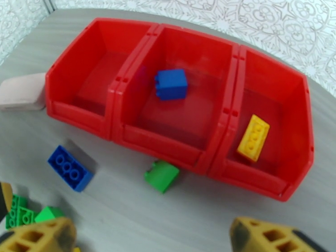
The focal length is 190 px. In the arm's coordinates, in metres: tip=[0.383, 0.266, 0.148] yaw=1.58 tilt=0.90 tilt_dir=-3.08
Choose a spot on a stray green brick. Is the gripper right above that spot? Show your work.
Stray green brick: pixel (162, 176)
Going straight down, the gripper lands at: (165, 223)
Offset right in the picture ≈ -0.001 m
Offset up in the picture ≈ 0.055 m
Picture right, in the arm's axes = (cos(yaw), sin(yaw)) = (cos(1.58), sin(1.58)) = (-0.009, 1.000)
Picture up, in the arm's axes = (-sin(yaw), cos(yaw)) = (-1.000, -0.009)
Move = offset right × picture right + offset up × picture up = -0.001 × (-0.009, 1.000) + 0.055 × (-1.000, -0.009) = (-0.055, -0.001) m
Target = tip + move = (0.383, 0.266) + (-0.055, -0.001) = (0.328, 0.265) m
Distance to move = √((-0.055)² + (-0.001)²) = 0.055 m
Lined up (within 0.02 m)? 0.055 ≥ 0.02, so no
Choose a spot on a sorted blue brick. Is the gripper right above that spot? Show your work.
Sorted blue brick: pixel (171, 84)
Going straight down, the gripper lands at: (165, 223)
Offset right in the picture ≈ 0.015 m
Offset up in the picture ≈ 0.176 m
Picture right, in the arm's axes = (cos(yaw), sin(yaw)) = (cos(1.58), sin(1.58)) = (-0.009, 1.000)
Picture up, in the arm's axes = (-sin(yaw), cos(yaw)) = (-1.000, -0.009)
Move = offset right × picture right + offset up × picture up = 0.015 × (-0.009, 1.000) + 0.176 × (-1.000, -0.009) = (-0.176, 0.013) m
Target = tip + move = (0.383, 0.266) + (-0.176, 0.013) = (0.207, 0.279) m
Distance to move = √((-0.176)² + 0.013²) = 0.176 m
Lined up (within 0.02 m)? 0.176 ≥ 0.02, so no
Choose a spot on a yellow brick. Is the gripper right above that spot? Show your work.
Yellow brick: pixel (254, 137)
Going straight down, the gripper lands at: (165, 223)
Offset right in the picture ≈ 0.127 m
Offset up in the picture ≈ 0.103 m
Picture right, in the arm's axes = (cos(yaw), sin(yaw)) = (cos(1.58), sin(1.58)) = (-0.009, 1.000)
Picture up, in the arm's axes = (-sin(yaw), cos(yaw)) = (-1.000, -0.009)
Move = offset right × picture right + offset up × picture up = 0.127 × (-0.009, 1.000) + 0.103 × (-1.000, -0.009) = (-0.104, 0.126) m
Target = tip + move = (0.383, 0.266) + (-0.104, 0.126) = (0.279, 0.392) m
Distance to move = √((-0.104)² + 0.126²) = 0.163 m
Lined up (within 0.02 m)? 0.163 ≥ 0.02, so no
